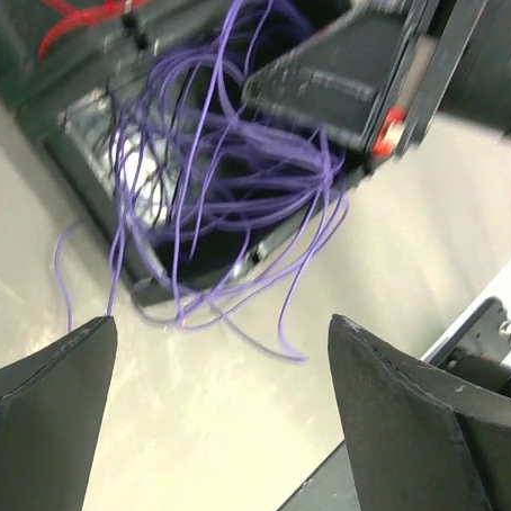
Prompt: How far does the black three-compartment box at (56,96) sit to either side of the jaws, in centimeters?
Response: My estimate is 7.5 centimetres to the left.

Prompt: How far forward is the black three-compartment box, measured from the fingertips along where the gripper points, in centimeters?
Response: I'd say 10.7 centimetres.

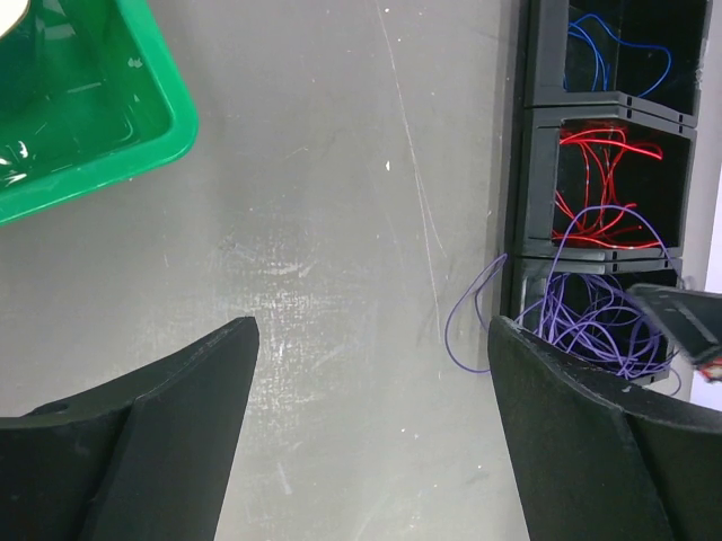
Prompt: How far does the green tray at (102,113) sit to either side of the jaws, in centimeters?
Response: My estimate is 13.8 centimetres to the left.

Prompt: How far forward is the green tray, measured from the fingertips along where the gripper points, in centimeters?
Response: I'd say 12.3 centimetres.

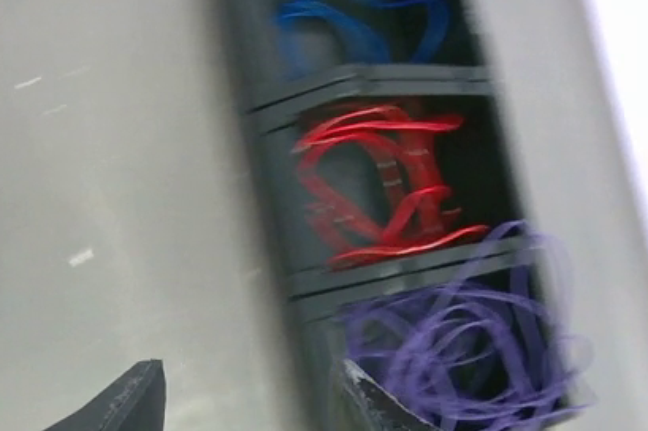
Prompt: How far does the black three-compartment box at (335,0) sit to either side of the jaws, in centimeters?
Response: My estimate is 6.8 centimetres to the right.

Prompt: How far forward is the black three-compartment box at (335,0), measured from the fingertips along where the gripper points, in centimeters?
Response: I'd say 39.6 centimetres.

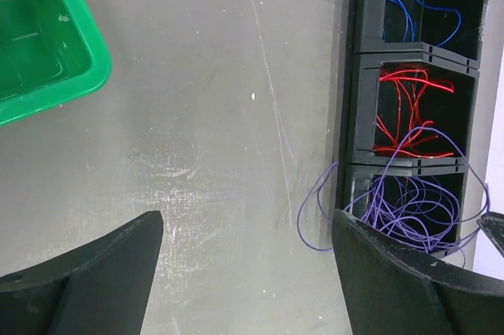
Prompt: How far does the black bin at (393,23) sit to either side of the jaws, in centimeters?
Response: My estimate is 19.4 centimetres to the right.

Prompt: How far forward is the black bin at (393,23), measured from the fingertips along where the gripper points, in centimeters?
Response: I'd say 34.6 centimetres.

